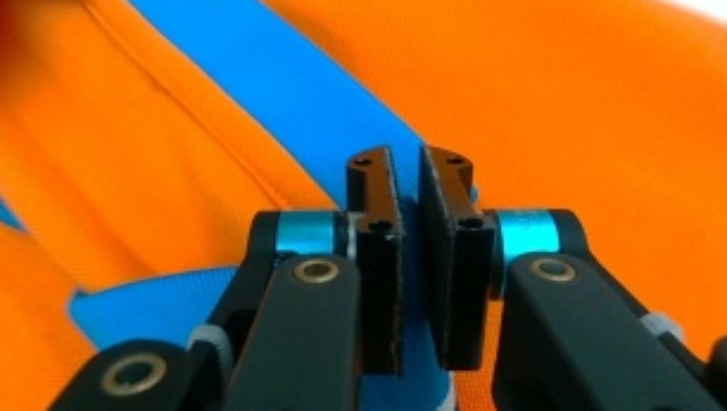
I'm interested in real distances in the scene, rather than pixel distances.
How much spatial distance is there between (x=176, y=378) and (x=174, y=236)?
8.0cm

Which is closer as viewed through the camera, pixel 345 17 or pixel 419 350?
pixel 419 350

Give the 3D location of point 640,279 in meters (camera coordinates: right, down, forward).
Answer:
(0.064, 0.017, 0.118)

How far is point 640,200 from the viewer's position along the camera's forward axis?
132mm

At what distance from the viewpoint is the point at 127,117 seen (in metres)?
0.149

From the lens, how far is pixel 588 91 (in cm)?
14.7

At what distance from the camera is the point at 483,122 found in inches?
5.76

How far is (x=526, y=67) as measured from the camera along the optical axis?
0.154 metres

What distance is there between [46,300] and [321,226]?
0.284 ft

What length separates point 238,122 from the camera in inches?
5.42

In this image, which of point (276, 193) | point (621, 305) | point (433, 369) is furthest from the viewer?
point (276, 193)

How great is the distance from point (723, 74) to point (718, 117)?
0.042ft

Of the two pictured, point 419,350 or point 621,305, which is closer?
point 621,305

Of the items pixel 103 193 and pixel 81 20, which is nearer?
pixel 103 193

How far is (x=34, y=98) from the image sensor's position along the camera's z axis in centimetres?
15.7

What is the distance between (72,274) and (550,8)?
0.501 ft

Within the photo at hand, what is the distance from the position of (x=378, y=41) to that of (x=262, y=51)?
0.039 meters

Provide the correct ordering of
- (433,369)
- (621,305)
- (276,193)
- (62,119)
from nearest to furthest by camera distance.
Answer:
(621,305) < (433,369) < (276,193) < (62,119)

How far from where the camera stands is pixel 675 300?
12.1 cm

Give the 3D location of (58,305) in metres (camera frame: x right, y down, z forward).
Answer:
(-0.077, 0.025, 0.128)

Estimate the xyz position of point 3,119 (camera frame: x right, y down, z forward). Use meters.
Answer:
(-0.105, -0.025, 0.151)

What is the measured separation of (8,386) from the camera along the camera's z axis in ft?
0.385
